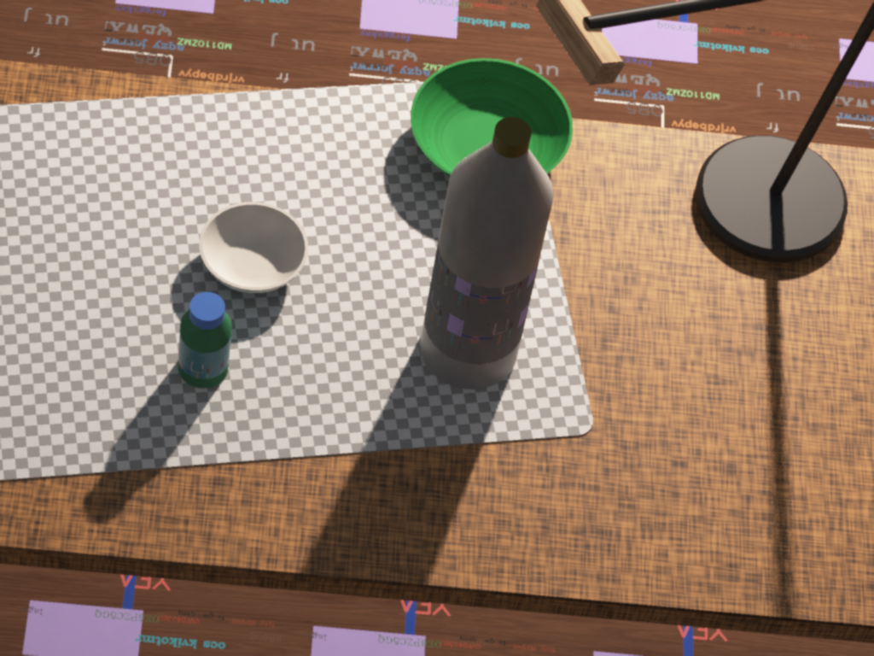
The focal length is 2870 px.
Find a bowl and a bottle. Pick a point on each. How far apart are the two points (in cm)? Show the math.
Bowl: pixel (253, 247), depth ≈ 260.2 cm
Bottle: pixel (205, 342), depth ≈ 246.0 cm
Gap in the image plane ≈ 9.1 cm
Depth gap = 260.2 - 246.0 = 14.2 cm
Distance = √(gap in the image plane² + depth gap²) = √(9.1² + 14.2²) = 16.9 cm
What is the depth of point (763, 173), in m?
2.698
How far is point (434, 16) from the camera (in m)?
3.716
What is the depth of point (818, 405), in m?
2.576
